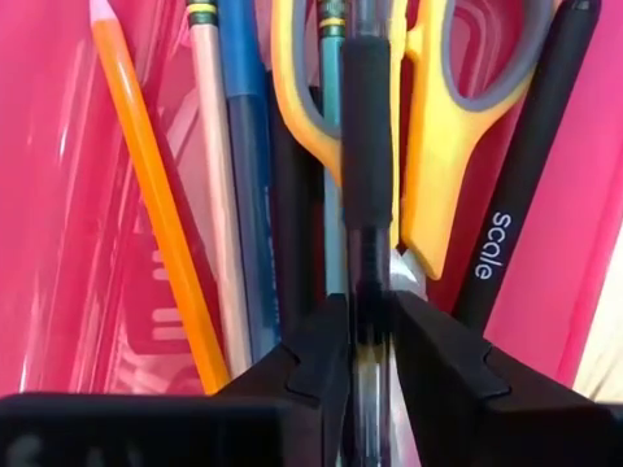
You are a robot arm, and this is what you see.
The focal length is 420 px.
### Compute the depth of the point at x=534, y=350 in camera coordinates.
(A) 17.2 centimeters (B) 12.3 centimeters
B

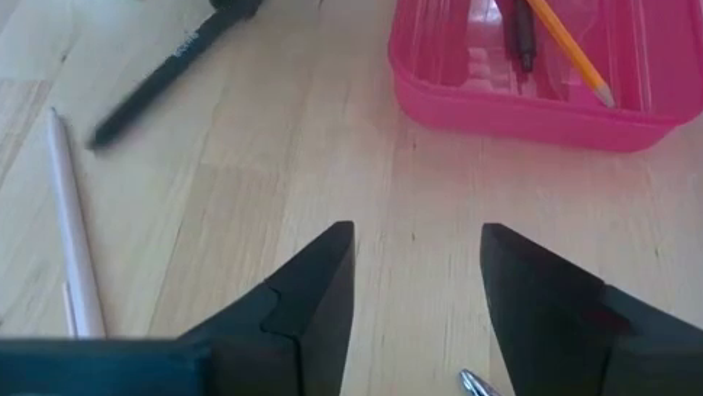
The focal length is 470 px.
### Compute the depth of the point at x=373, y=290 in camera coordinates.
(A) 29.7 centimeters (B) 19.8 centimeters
B

